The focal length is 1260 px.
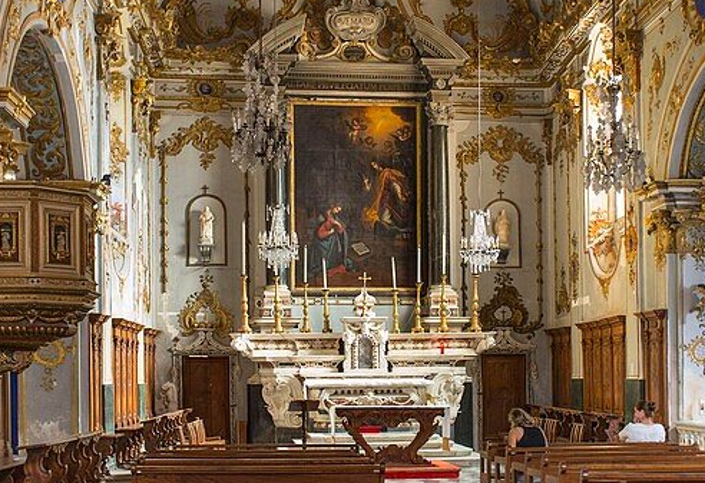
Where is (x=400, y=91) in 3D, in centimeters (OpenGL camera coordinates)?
(99, 311, -2600)

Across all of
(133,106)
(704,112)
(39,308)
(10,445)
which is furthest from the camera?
(133,106)

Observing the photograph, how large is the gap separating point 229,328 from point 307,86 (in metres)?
5.15

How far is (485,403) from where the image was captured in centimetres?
2595

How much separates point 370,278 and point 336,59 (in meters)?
4.53

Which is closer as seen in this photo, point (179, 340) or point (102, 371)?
point (102, 371)

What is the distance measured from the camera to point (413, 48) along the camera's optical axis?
85.7 feet

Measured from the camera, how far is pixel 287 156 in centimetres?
2525

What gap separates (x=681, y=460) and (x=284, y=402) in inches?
453

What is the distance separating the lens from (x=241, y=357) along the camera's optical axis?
83.3 ft

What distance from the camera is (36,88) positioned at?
16.0m

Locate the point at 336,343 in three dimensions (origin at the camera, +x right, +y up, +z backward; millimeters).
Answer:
(-313, -1949, -24235)

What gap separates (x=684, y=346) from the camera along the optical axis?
18.2 m

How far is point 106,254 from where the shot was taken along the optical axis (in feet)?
61.1

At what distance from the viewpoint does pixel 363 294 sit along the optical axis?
24.0 metres

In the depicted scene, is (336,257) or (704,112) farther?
(336,257)

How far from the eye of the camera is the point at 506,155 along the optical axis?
26.5 metres

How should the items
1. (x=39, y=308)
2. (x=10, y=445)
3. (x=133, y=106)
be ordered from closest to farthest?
1. (x=39, y=308)
2. (x=10, y=445)
3. (x=133, y=106)

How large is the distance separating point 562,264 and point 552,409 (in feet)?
9.97

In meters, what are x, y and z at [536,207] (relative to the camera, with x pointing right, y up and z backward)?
(3.89, 0.73, -26.58)

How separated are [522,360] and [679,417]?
7980 millimetres

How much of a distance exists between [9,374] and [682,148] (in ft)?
32.1

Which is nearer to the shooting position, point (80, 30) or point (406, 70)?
point (80, 30)
